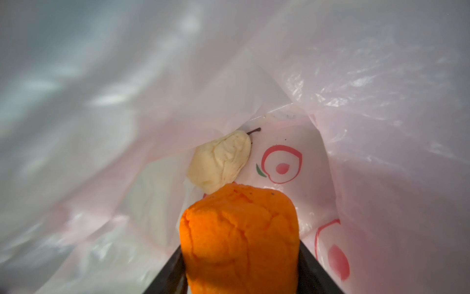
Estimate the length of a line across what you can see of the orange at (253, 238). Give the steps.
True size ≈ 5.4 cm
Edges: (180, 238), (299, 238)
Size in the image = 299 - 180 = 119 px
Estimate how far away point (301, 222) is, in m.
0.172
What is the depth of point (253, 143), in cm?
23.0
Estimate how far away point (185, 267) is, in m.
0.079
